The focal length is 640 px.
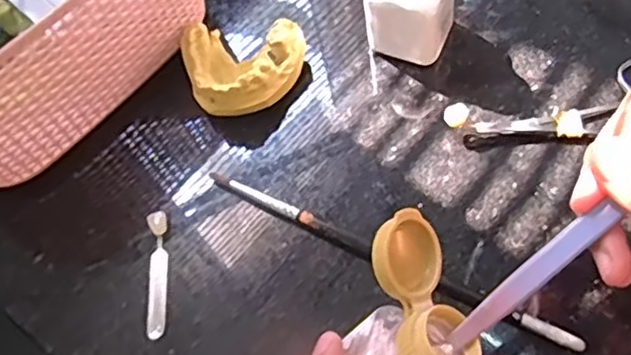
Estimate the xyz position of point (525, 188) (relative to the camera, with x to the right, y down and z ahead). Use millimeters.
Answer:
(106, 6, 310)

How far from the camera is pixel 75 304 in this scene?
12.67 inches

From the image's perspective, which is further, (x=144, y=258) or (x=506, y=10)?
(x=506, y=10)

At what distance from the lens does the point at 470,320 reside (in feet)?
0.74

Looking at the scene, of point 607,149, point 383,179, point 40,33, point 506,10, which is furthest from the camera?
point 506,10

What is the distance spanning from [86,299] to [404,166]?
154 millimetres

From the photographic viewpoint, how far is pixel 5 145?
319mm

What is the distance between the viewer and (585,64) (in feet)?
1.11

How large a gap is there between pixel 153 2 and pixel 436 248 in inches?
7.53

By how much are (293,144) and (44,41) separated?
0.394ft

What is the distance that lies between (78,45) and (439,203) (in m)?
0.18

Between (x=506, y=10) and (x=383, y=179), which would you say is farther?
(x=506, y=10)

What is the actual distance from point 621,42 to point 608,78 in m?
0.03

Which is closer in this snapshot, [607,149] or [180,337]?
[607,149]

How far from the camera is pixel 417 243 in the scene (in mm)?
242

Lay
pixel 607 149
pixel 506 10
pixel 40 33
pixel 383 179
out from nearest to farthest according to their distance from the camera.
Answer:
pixel 607 149 → pixel 40 33 → pixel 383 179 → pixel 506 10

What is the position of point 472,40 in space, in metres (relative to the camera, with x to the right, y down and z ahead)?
(0.092, -0.080, 0.357)

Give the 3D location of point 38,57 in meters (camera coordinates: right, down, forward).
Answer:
(-0.115, -0.054, 0.299)

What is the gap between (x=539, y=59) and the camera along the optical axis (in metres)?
0.34

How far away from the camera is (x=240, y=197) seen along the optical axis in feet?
1.09

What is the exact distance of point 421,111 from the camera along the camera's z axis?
0.34 m

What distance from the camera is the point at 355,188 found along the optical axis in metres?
0.33

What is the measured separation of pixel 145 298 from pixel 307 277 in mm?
72
